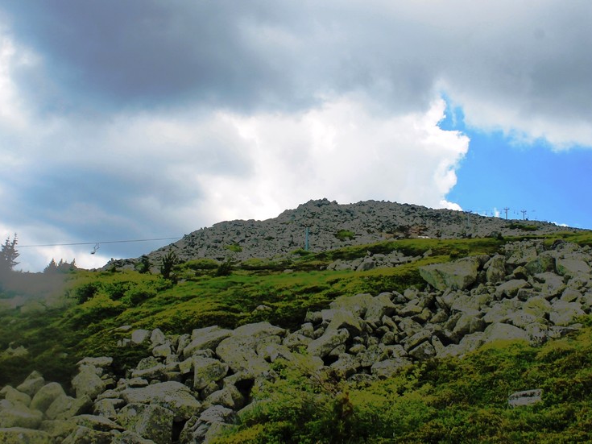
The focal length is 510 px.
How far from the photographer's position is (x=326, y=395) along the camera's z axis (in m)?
11.5

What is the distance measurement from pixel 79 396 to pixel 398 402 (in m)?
8.60

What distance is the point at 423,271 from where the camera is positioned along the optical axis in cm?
2359

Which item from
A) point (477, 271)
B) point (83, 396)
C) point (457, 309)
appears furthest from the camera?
point (477, 271)

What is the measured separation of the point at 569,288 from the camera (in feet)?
58.8

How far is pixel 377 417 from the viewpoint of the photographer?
10805mm

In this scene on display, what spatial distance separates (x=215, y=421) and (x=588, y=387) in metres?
8.07

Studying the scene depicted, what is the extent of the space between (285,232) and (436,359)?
212ft

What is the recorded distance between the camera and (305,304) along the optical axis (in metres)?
22.0

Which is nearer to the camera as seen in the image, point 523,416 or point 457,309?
point 523,416

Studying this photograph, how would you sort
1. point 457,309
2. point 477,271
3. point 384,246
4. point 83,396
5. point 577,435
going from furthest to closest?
point 384,246
point 477,271
point 457,309
point 83,396
point 577,435

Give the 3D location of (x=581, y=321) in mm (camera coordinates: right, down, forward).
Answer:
(8452, 2957, 15082)

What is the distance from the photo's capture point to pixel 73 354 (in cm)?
1779

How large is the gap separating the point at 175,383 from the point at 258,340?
3503mm

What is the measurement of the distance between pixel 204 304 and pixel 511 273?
13.4 metres

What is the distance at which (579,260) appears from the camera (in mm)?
21652

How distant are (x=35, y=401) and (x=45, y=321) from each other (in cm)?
1018

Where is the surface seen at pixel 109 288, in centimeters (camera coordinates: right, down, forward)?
(-1054, 375, 2928)

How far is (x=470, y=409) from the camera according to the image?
1094 centimetres

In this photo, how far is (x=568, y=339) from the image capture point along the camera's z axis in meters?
13.7

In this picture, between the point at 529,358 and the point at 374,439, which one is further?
the point at 529,358

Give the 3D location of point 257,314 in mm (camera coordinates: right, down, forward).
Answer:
(-1551, 3728, 20678)

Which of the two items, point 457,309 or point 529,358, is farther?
point 457,309
